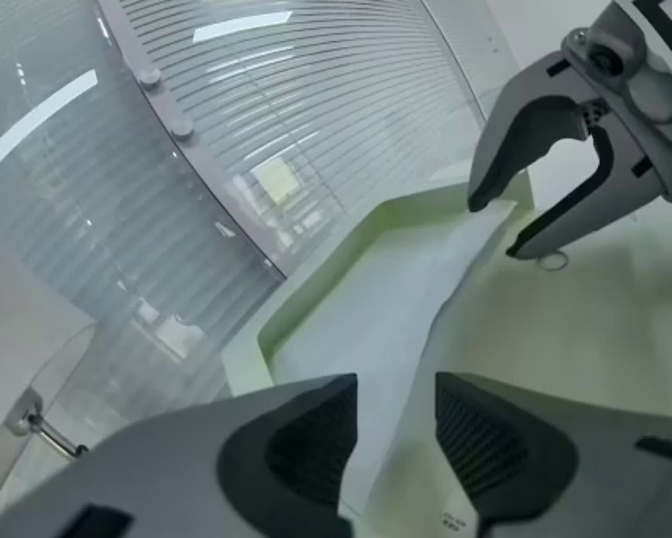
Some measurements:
In this picture, how far from the camera is the spot at (228, 258)?
=> The spot at (228, 258) sits about 0.326 metres away.
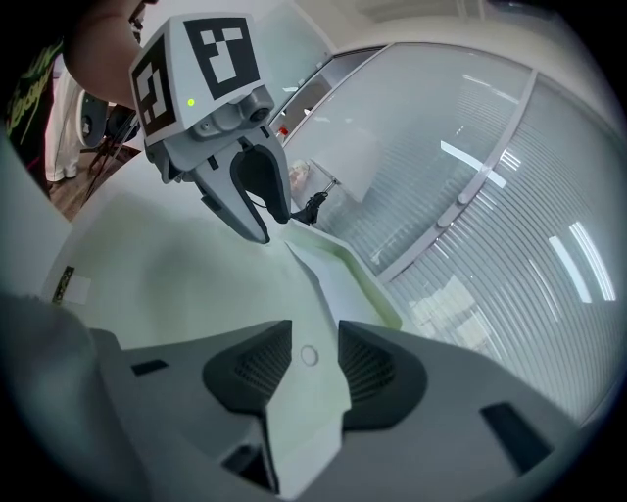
In this picture, how far from the camera is the spot at (226, 171)?
=> The spot at (226, 171) sits about 0.101 metres away.
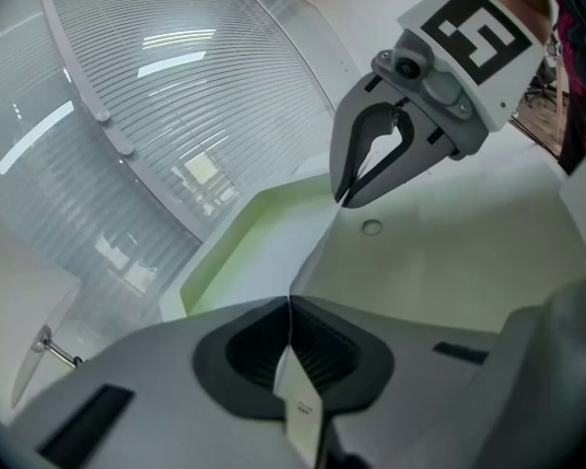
In this picture, how far from the camera is the spot at (289, 236)?
=> The spot at (289, 236) sits about 0.243 metres away.
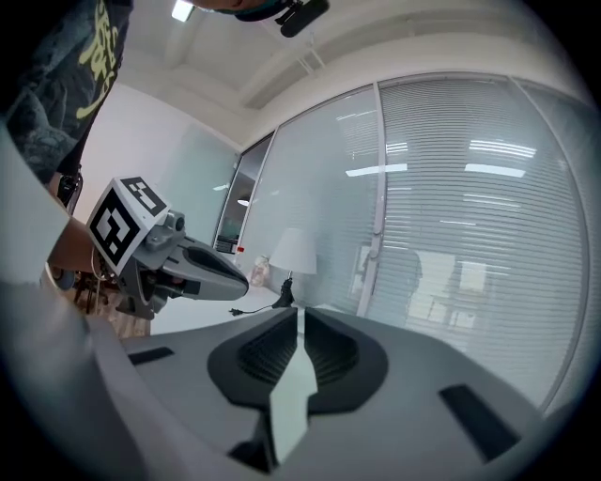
In this picture, how far from the camera is the spot at (357, 148)?
=> The spot at (357, 148) sits about 0.691 metres away.
